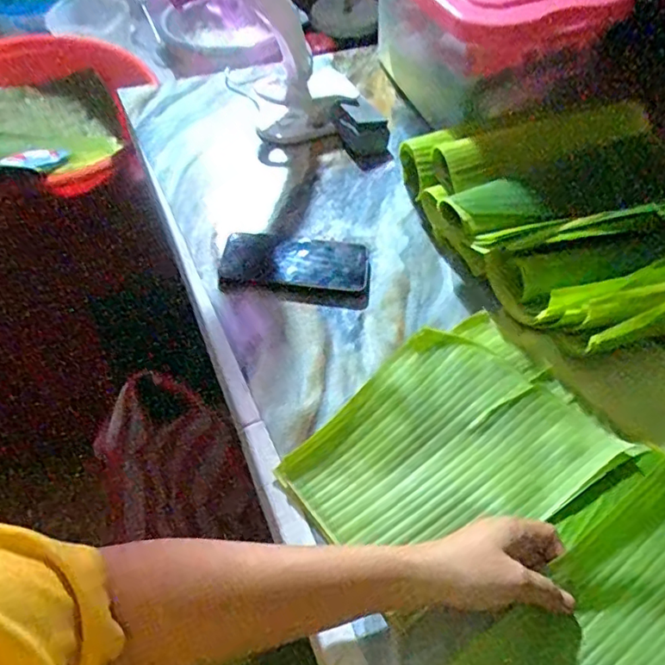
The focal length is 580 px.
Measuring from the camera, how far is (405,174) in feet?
2.438

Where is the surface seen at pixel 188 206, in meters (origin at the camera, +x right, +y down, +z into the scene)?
(-0.177, -0.154, 0.705)

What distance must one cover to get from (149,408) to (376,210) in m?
0.538

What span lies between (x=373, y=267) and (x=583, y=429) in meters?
0.274

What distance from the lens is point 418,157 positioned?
680mm

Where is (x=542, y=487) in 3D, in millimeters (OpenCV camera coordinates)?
(183, 135, 502)

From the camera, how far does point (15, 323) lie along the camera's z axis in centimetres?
97.6

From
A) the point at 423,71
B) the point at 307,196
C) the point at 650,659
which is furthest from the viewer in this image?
the point at 423,71

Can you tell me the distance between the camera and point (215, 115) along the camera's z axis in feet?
2.633

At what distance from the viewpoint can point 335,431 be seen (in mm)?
509

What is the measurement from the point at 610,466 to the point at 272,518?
0.983ft

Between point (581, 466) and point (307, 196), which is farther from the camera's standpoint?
point (307, 196)

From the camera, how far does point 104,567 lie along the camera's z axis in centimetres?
33.1

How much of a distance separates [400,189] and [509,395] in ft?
1.047

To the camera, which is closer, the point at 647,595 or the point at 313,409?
the point at 647,595

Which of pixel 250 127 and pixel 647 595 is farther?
pixel 250 127

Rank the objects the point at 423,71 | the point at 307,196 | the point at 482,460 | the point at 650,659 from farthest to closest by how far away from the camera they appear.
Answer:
the point at 423,71 → the point at 307,196 → the point at 482,460 → the point at 650,659

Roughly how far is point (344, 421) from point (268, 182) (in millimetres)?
366

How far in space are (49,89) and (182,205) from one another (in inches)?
19.31

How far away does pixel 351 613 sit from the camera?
39.2cm

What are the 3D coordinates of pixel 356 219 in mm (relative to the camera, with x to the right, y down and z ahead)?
(29, -138, 704)

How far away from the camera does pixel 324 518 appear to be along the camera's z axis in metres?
0.476

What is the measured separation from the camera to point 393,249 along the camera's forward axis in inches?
26.80
